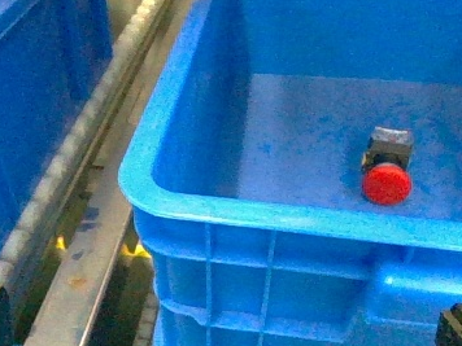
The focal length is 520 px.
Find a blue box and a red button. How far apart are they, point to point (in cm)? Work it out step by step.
Blue box: pixel (305, 292), depth: about 22.4 cm
Red button: pixel (386, 183), depth: about 44.4 cm
Gap across the image: about 13.4 cm
Depth gap = 44.4 - 22.4 = 22.0 cm
Straight-line distance = sqrt(gap across the image^2 + depth gap^2) = sqrt(13.4^2 + 22.0^2) = 25.8 cm
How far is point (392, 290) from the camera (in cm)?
19.0
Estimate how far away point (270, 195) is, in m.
0.472
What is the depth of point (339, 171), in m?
0.491
